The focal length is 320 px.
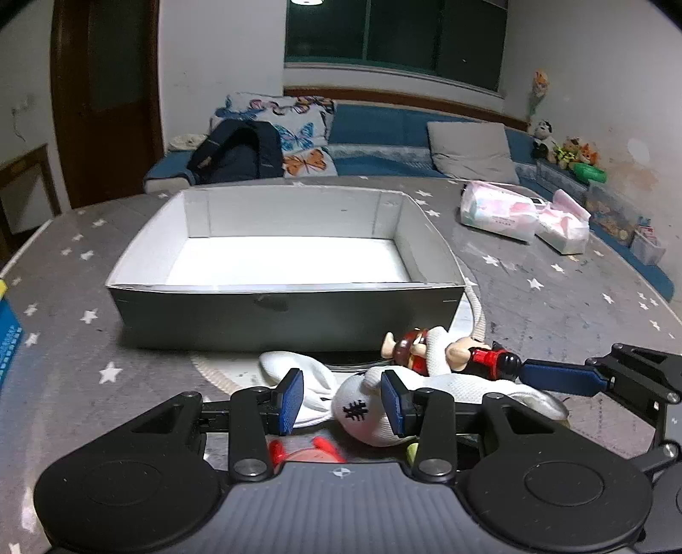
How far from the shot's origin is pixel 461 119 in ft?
6.054

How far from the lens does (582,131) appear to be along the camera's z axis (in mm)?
1574

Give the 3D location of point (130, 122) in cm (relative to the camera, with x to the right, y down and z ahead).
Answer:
(-149.1, -124.5, 157.6)

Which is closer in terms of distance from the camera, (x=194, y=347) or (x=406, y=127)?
(x=194, y=347)

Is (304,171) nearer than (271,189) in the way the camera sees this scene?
No

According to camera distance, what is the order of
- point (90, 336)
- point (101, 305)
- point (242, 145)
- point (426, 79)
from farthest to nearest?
point (426, 79) > point (242, 145) > point (101, 305) > point (90, 336)

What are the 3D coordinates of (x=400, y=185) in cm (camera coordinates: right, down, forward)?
(11.3, -22.7, 59.1)

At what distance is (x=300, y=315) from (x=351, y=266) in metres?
0.139

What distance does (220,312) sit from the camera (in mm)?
216

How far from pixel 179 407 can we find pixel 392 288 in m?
0.163

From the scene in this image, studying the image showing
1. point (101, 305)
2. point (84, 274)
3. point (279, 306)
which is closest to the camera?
point (279, 306)

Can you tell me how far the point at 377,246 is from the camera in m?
0.390

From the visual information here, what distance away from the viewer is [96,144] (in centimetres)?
157.7

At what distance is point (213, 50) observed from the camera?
132.0 centimetres

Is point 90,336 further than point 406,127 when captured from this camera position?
No

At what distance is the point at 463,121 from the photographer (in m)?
1.843

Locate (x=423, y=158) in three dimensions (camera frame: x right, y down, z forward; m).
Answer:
(0.514, -0.911, 1.848)

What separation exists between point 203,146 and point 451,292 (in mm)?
1130

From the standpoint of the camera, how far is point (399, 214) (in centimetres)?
38.1

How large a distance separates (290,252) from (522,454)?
33.5cm

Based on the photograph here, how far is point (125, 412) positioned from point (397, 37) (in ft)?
9.765

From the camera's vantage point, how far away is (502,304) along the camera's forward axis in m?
0.321

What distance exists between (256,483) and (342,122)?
6.344 ft
